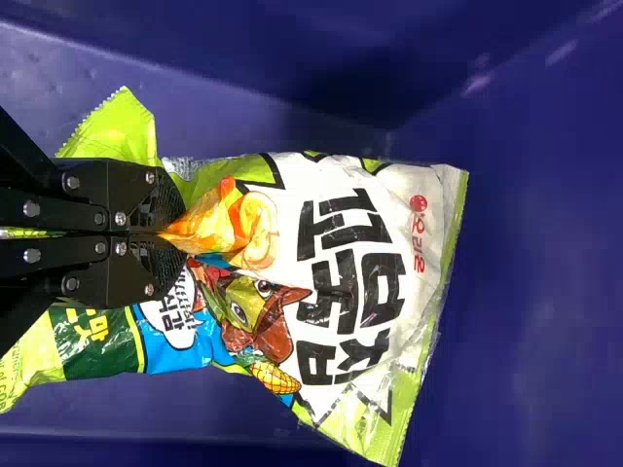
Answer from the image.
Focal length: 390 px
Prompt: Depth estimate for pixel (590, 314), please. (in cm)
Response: Around 16.4 cm

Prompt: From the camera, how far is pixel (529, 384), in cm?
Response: Around 18.2 cm

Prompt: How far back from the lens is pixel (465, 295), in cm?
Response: Around 23.0 cm

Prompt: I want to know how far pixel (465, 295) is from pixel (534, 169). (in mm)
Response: Around 81 mm

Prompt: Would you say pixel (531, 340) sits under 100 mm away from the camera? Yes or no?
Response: No

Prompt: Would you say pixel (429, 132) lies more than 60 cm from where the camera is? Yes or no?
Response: No

